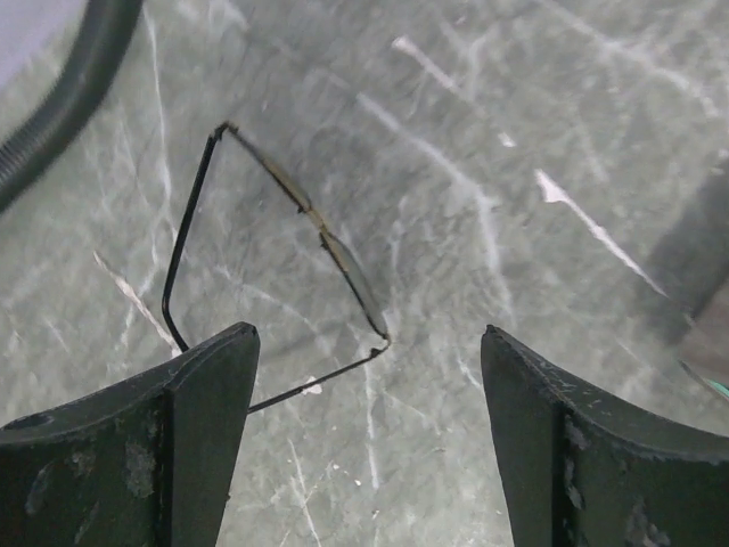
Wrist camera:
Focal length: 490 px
Prompt: Distance of the surface at (144, 179) from the lens in inches? Answer in a sentence.
Response: The surface at (144, 179) lies at roughly 12.0 inches from the camera.

Prompt: Which one is closer to the lens, the surface at (399, 449) or the surface at (583, 389), in this image? Answer in a sentence.
Response: Comparing the surface at (399, 449) with the surface at (583, 389), the nearer to the camera is the surface at (583, 389).

Prompt: What is the Euclidean distance between the surface at (324, 391) and the surface at (583, 389) in inches? Answer in a sentence.
Response: The surface at (324, 391) and the surface at (583, 389) sit about 8.3 inches from each other.

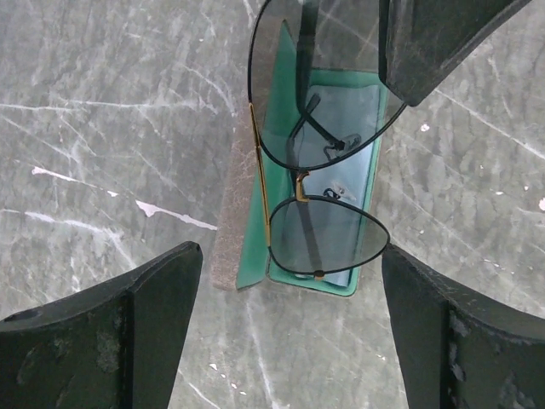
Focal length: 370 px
Prompt: Distance of the surface at (116, 179) from the lens in inches? Answer in a sentence.
Response: The surface at (116, 179) lies at roughly 12.9 inches from the camera.

Prompt: Which one is closer to the lens, the surface at (328, 157) or the surface at (88, 66), in this image? Answer in a sentence.
Response: Comparing the surface at (328, 157) with the surface at (88, 66), the nearer to the camera is the surface at (328, 157).

Prompt: What is the Euclidean distance between the surface at (275, 353) and the surface at (88, 66) in inches? Answer in a sentence.
Response: The surface at (275, 353) and the surface at (88, 66) sit about 11.8 inches from each other.

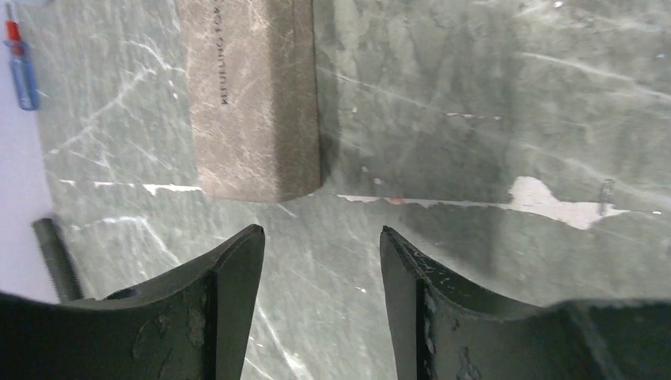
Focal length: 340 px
Prompt: Distance of the surface at (91, 218) from the lens in inches? Answer in a sentence.
Response: The surface at (91, 218) lies at roughly 15.4 inches from the camera.

Prompt: Which one is closer to the lens, the surface at (650, 256) or the surface at (221, 233), in this image? Answer in a sentence.
Response: Comparing the surface at (650, 256) with the surface at (221, 233), the nearer to the camera is the surface at (650, 256).

Prompt: What is the Euclidean distance between the surface at (398, 181) and the surface at (221, 233) in inches? Answer in a sentence.
Response: The surface at (398, 181) and the surface at (221, 233) sit about 5.7 inches from each other.

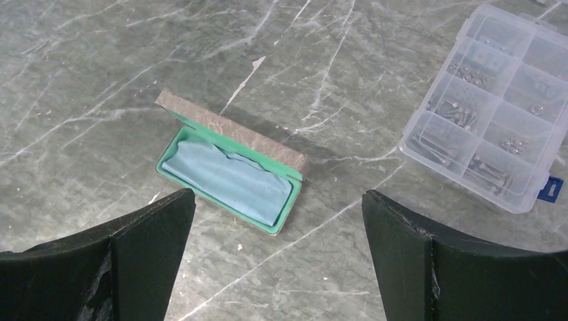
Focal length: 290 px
Prompt: Distance of the surface at (373, 167) from the lens in inches? Answer in a sentence.
Response: The surface at (373, 167) lies at roughly 13.1 inches from the camera.

Prompt: Which one is closer to the lens, the surface at (434, 110) or the surface at (94, 258), in this image? Answer in a sentence.
Response: Comparing the surface at (434, 110) with the surface at (94, 258), the nearer to the camera is the surface at (94, 258).

Prompt: What is the Euclidean distance between the surface at (480, 190) and the surface at (76, 140) in inches? Answer in a sentence.
Response: The surface at (480, 190) and the surface at (76, 140) sit about 18.4 inches from each other.

